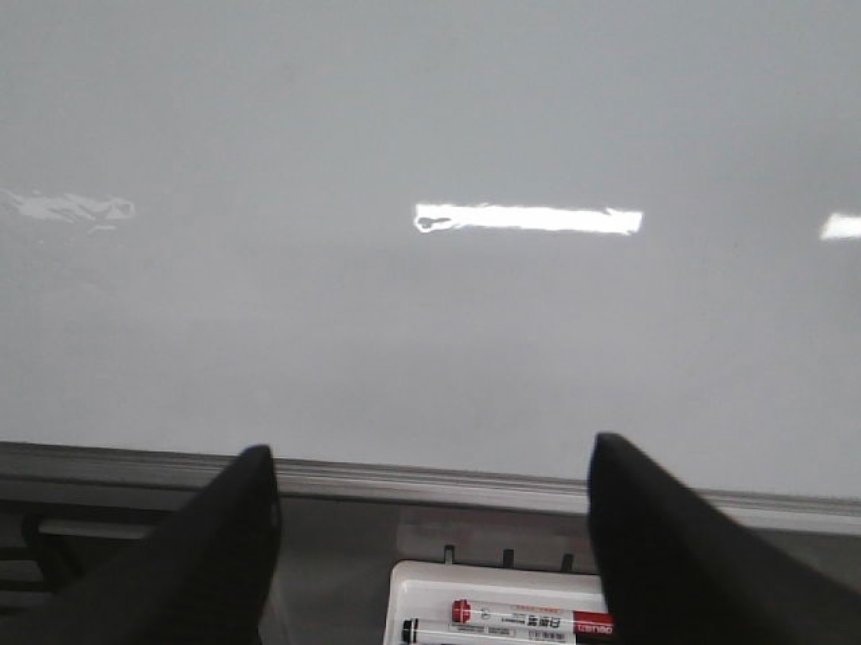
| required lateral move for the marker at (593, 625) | right |
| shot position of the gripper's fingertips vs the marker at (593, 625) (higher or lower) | higher |
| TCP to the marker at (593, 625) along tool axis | 0.23 meters |
